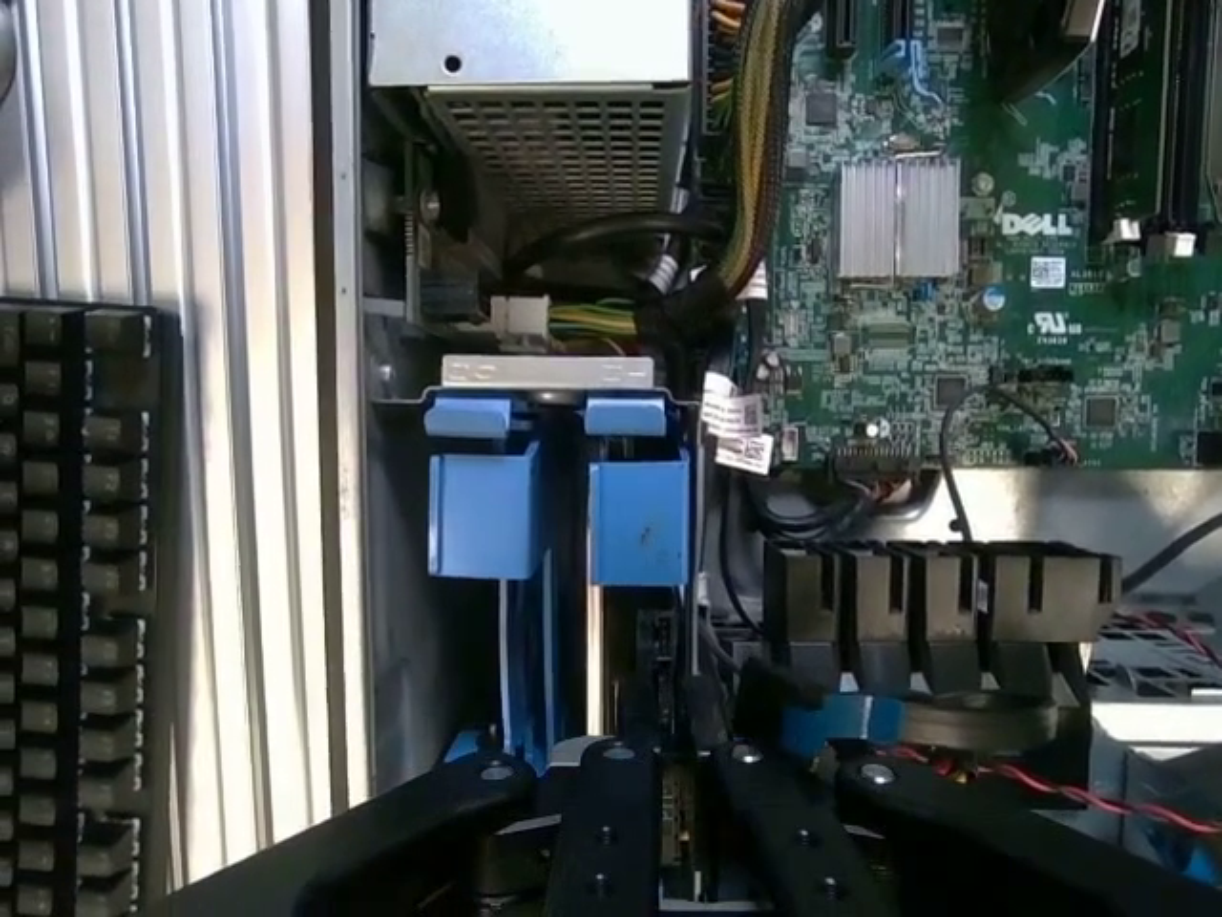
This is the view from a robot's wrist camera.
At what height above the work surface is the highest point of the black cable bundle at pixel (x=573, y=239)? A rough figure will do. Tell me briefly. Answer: It reaches 4 inches.
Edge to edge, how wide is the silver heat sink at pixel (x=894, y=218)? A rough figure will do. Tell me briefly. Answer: About 2 inches across.
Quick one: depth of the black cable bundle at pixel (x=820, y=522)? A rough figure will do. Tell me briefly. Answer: About 11 inches from the camera.
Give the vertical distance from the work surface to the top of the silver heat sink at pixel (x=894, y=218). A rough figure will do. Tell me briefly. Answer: It reaches 1 inch.
